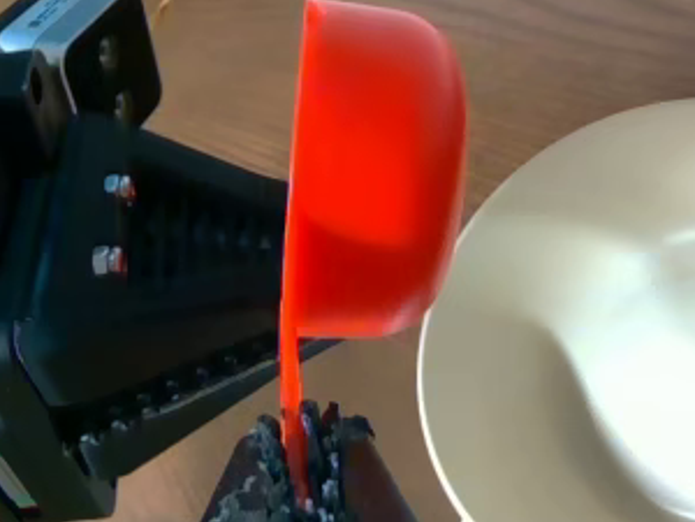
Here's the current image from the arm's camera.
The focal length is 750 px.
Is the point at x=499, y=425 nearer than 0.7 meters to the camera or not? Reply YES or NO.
YES.
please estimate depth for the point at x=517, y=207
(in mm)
About 303 millimeters.
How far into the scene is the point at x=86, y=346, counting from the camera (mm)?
About 125 millimeters.
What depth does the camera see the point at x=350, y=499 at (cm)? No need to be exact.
About 7 centimeters.
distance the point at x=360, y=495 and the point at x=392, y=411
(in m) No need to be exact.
About 0.36 meters.
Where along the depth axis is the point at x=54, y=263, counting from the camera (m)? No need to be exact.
About 0.13 meters.
